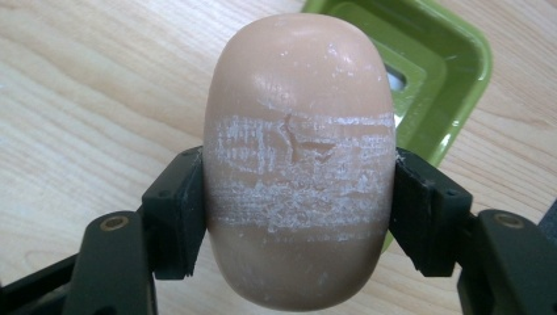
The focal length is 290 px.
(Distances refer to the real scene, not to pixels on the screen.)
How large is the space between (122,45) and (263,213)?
0.461 feet

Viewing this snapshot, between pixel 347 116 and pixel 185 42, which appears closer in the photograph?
pixel 347 116

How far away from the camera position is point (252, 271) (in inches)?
3.11

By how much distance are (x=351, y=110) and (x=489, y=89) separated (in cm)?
15.2

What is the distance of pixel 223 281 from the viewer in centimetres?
18.2

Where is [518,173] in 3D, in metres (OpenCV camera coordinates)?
(0.154, 0.011, 0.182)

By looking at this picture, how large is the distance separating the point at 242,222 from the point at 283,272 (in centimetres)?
1.8

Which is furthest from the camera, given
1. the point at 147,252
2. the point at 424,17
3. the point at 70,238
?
the point at 70,238

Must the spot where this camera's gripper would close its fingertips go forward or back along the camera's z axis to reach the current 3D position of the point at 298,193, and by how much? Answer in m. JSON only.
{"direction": "back", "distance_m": 0.039}

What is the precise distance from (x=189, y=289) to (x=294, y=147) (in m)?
0.153

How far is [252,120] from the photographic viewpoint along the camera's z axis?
0.233ft

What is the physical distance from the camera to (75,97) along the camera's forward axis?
0.528 feet

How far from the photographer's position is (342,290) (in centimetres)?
8.0

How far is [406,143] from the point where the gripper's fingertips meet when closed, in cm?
7.8

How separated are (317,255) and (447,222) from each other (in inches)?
1.31

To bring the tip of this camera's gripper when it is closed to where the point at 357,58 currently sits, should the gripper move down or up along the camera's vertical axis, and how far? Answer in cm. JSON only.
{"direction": "up", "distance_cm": 3.2}

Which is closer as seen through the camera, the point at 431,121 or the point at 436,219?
the point at 436,219

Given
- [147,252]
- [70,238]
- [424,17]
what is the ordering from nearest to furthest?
[147,252]
[424,17]
[70,238]

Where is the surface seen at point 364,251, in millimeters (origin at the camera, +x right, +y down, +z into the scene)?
(24, 26, 80)

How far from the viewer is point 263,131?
0.071 m

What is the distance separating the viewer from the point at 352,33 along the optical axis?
0.244ft

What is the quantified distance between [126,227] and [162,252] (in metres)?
0.010

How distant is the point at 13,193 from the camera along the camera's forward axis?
16.8 centimetres

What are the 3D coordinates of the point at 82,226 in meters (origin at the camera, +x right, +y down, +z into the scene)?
(-0.119, 0.042, 0.173)

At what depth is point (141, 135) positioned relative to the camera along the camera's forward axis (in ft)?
0.545

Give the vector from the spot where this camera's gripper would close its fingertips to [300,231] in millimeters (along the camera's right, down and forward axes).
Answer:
(-3, 13, -37)

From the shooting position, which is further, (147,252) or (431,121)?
(431,121)
